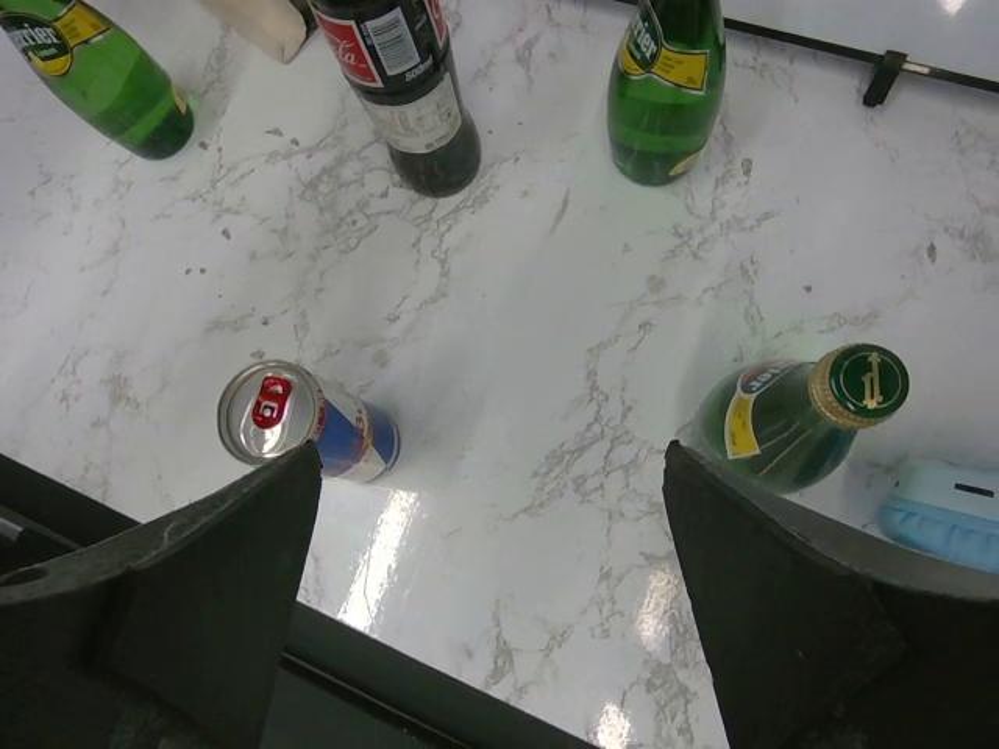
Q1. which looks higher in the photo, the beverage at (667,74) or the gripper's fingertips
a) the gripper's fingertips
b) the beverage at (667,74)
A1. b)

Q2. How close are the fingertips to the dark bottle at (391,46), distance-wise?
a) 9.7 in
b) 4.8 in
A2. a)

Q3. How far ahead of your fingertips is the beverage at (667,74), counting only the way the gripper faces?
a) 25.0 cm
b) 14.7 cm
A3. a)

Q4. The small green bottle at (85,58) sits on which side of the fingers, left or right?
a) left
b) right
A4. a)

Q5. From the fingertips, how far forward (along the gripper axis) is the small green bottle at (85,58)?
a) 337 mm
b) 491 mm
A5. a)

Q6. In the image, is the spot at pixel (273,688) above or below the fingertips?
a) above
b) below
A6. b)

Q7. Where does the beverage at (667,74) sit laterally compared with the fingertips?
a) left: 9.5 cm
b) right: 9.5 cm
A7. b)

